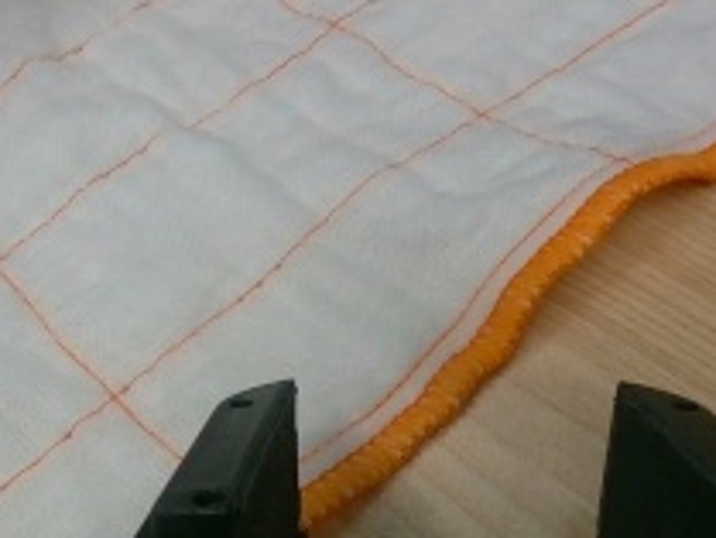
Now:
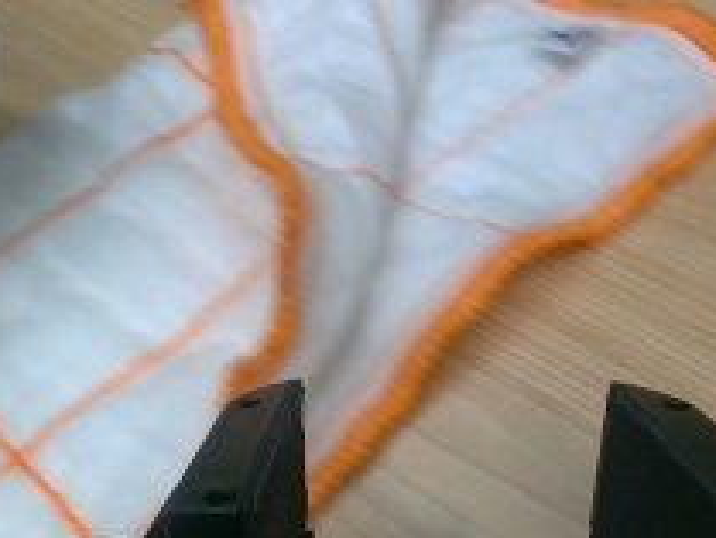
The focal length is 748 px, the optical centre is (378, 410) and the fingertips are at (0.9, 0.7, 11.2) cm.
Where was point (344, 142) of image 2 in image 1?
[434, 57]
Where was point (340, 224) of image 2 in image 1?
[431, 146]
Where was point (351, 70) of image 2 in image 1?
out of view
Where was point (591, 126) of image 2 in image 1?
out of view
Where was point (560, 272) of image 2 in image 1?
[675, 212]
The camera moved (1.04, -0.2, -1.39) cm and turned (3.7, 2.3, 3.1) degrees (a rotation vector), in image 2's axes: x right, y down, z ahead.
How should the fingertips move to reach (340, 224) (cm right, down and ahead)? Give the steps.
In image 1: (431, 146)
Lens distortion: small
Corrected for the turn = (431, 146) rotated by (-3.7, -2.3, -3.1) degrees = (387, 198)
Disparity in x = 387 - 340 = 47 px
Pixels from centre = 387 - 378 = 9 px
Depth = (focal length * move right - pixels from centre * move ahead) / disparity = (748 * 1.04 - 9 * (-1.39)) / 47 = (777.92 - (-12.51)) / 47 = 790.43 / 47 = 16.8 cm
Right of the camera = (x - centre x) * depth / focal length = (340 - 378) * 16.8 / 748 = -0.9 cm
Down from the camera = (y - centre y) * depth / focal length = (224 - 410) * 16.8 / 748 = -4.2 cm
From the fingertips = (right, down, depth) - fingertips = (-0.9, -4.2, 16.8) - (0.9, 0.7, 11.2) = (-1.8, -4.9, 5.6) cm
Would closing now pinch that exact spot? no
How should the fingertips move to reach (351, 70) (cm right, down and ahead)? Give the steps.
In image 1: out of view, so can't triangulate
Depth: about 18.6 cm
Right of the camera = (x - centre x) * depth / focal length = (351 - 378) * 18.6 / 748 = -0.7 cm
Down from the camera = (y - centre y) * depth / focal length = (70 - 410) * 18.6 / 748 = -8.5 cm
From the fingertips = (right, down, depth) - fingertips = (-0.7, -8.5, 18.6) - (0.9, 0.7, 11.2) = (-1.6, -9.2, 7.4) cm
Would closing now pinch that exact spot? no
